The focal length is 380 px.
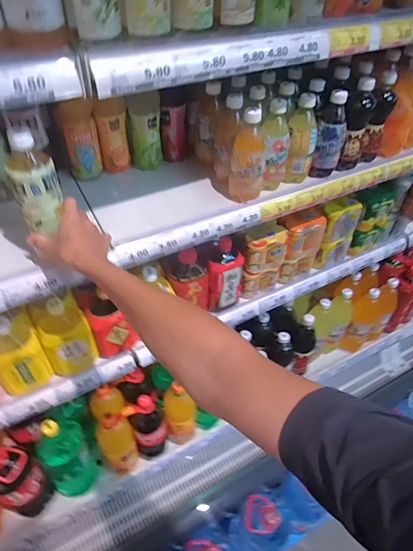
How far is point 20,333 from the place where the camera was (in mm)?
758

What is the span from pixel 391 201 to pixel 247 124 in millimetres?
544

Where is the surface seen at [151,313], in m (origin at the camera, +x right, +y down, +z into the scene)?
(-0.060, 0.042, 0.416)

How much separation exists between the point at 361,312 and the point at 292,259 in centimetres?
40.6

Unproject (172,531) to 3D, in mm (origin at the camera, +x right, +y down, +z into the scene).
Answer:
(-103, 764, 1129)

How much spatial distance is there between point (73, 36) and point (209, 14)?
0.177 meters

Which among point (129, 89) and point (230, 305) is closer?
point (129, 89)

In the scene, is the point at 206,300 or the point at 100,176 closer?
the point at 100,176

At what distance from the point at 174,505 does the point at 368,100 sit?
1156 millimetres

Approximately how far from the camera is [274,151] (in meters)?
0.717

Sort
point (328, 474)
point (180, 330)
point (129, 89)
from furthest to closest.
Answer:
1. point (129, 89)
2. point (180, 330)
3. point (328, 474)

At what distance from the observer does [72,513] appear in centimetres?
100.4

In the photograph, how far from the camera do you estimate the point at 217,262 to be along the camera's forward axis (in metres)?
0.888

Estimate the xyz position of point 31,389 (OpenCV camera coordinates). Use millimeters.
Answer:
(-366, 238, 790)

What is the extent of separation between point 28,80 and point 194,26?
0.223 m

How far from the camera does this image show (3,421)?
78.4cm

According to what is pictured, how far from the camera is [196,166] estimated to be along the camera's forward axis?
840 mm

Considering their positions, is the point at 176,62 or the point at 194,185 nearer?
the point at 176,62

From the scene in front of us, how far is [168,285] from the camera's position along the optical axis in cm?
84.3

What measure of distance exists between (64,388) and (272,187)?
61.6cm

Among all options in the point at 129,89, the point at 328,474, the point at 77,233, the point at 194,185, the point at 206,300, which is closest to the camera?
the point at 328,474

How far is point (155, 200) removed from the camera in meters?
0.760

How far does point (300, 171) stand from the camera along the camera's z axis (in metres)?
0.788
